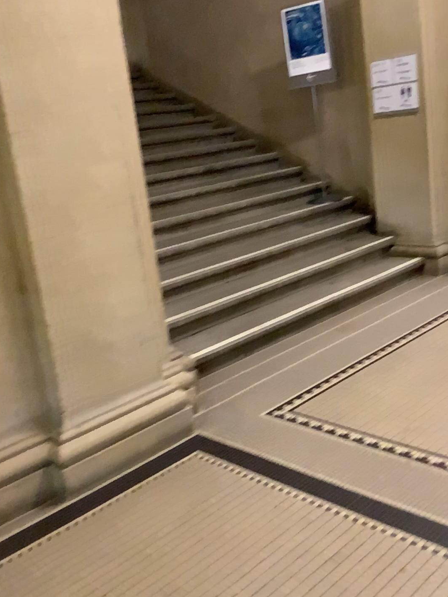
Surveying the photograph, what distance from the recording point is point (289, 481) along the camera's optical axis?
2.77 metres

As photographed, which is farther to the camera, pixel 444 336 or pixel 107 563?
pixel 444 336

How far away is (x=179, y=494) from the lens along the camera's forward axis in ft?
9.15

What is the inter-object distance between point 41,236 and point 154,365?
89 centimetres

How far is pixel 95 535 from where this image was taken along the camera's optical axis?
261 cm

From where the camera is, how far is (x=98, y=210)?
2.93m

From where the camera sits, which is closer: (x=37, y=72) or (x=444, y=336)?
(x=37, y=72)

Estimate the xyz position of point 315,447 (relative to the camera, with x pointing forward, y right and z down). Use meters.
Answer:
(3.03, 0.41, 0.67)

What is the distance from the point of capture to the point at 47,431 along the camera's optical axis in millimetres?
2929

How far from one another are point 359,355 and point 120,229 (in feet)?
5.87

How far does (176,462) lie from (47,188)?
4.34 ft

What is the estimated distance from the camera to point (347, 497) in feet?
8.55

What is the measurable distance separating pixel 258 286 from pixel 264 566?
2.76 m

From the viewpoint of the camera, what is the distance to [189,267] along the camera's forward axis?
500 cm

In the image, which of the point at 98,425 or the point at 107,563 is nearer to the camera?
the point at 107,563

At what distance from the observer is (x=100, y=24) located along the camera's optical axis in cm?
284

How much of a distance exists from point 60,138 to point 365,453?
1869 millimetres

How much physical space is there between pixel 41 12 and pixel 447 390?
2.59 m

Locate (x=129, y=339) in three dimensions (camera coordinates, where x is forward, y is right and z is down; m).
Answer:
(3.14, -0.44, 0.19)

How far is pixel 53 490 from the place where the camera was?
289cm

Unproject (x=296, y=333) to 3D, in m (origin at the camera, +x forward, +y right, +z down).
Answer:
(4.57, 0.50, 0.24)

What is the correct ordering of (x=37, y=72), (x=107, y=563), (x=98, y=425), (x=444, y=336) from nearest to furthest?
(x=107, y=563), (x=37, y=72), (x=98, y=425), (x=444, y=336)

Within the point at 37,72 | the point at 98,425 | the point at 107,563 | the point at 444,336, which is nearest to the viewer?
the point at 107,563
